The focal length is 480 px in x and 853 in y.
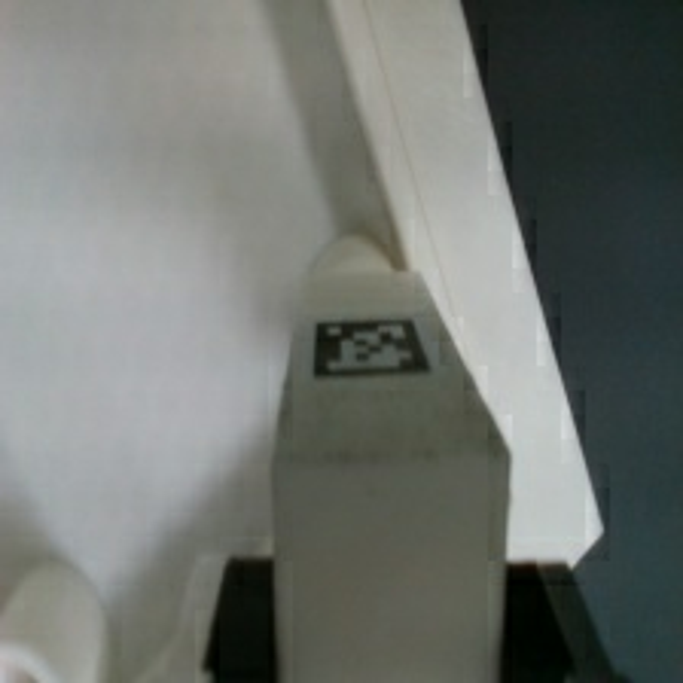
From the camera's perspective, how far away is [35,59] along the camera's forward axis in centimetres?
13.9

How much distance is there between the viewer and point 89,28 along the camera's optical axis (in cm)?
13.9

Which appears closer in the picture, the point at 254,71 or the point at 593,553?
the point at 254,71

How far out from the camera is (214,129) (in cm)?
14.4

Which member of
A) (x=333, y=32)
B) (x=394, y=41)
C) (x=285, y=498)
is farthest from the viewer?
(x=333, y=32)

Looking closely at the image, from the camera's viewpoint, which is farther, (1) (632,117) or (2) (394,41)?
(1) (632,117)

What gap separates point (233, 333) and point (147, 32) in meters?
0.06

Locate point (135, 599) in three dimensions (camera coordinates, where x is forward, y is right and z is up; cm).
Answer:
(16.2, -7.0, -4.9)

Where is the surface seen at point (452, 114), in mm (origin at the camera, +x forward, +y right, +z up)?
(120, 27, 31)

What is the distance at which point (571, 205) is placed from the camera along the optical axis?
0.15m

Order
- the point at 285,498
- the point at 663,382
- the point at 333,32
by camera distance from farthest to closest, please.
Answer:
the point at 663,382 > the point at 333,32 > the point at 285,498

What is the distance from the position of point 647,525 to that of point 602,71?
0.295 ft

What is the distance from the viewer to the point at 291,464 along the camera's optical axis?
0.06m

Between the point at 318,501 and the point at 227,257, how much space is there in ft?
0.31

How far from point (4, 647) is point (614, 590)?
0.653 ft

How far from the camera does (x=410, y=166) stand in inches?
4.81

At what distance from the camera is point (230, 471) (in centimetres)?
15.8

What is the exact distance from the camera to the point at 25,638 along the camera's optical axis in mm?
145

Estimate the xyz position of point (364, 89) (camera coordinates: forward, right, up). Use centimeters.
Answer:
(11.9, 0.4, 3.4)

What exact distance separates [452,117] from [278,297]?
6.2cm

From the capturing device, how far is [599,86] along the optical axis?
0.492 ft

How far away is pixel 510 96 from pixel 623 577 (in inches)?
4.10

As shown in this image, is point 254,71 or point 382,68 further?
point 254,71
